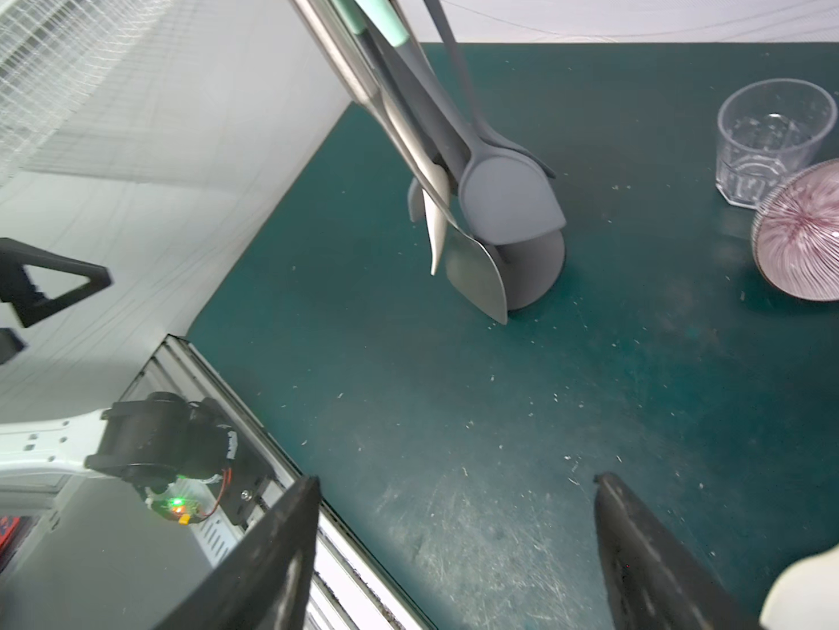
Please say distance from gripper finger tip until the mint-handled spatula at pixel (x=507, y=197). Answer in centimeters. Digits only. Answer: 29.3
